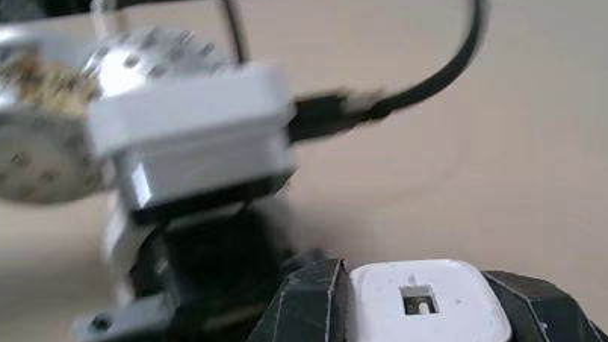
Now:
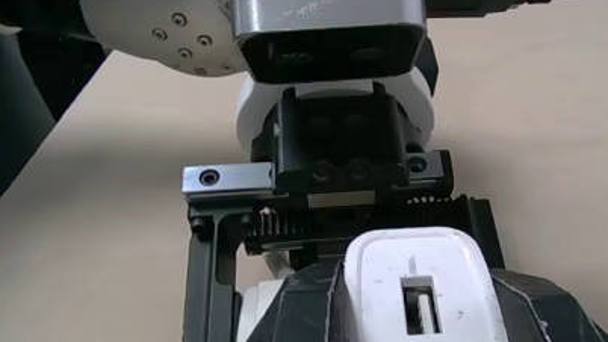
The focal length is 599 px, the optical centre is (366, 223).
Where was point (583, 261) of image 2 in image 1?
hidden
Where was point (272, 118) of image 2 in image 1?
[152, 253]
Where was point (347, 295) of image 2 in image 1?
on the gripper
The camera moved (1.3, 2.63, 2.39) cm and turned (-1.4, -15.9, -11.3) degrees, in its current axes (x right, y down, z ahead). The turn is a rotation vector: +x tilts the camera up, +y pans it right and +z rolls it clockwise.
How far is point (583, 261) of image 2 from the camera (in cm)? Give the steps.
Same point in image 1: hidden, so can't triangulate
Estimated depth ≈ 20.7 cm
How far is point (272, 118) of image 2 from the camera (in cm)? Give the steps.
Same point in image 1: (152, 253)
Lens distortion: small
With the camera's turn undone = (152, 253) rotated by (1.4, 15.9, 11.3) degrees = (325, 213)
Shift in y = 213 - 118 = 95 px
Pixels from centre = 213 - 223 = -10 px
Depth = (focal length · move down - pixels from centre · move ahead) / shift = (599 · 2.63 - (-10) · 2.39) / 95 = (1575.37 - (-23.9)) / 95 = 1599.27 / 95 = 16.8 cm
